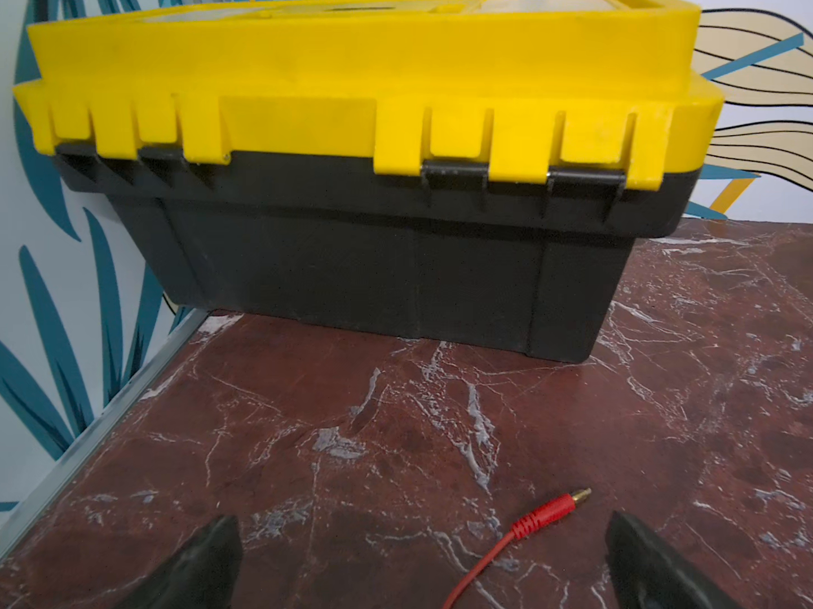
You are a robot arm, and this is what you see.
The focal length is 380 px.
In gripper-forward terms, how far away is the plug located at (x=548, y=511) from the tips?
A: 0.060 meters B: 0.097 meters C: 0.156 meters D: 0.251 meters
A
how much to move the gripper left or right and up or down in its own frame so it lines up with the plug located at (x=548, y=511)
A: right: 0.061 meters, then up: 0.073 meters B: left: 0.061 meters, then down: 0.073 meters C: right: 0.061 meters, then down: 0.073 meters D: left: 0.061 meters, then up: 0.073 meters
C
